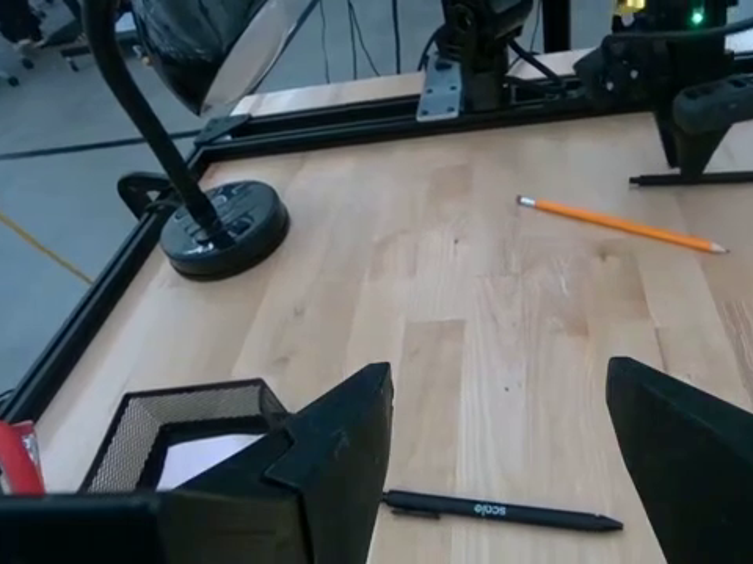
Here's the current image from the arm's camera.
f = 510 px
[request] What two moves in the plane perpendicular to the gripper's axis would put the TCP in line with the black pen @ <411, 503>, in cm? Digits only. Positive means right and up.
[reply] [-3.4, -17.2]
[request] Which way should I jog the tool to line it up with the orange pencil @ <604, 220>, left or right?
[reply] right
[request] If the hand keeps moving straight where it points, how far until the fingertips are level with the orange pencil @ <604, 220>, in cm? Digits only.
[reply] 34.6
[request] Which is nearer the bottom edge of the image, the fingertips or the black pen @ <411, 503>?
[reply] the black pen @ <411, 503>
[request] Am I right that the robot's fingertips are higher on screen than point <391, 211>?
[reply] no
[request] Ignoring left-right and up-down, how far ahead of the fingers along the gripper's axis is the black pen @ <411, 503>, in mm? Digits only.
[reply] 147
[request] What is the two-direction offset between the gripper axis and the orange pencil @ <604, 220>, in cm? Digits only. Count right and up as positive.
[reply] [12.6, -4.2]
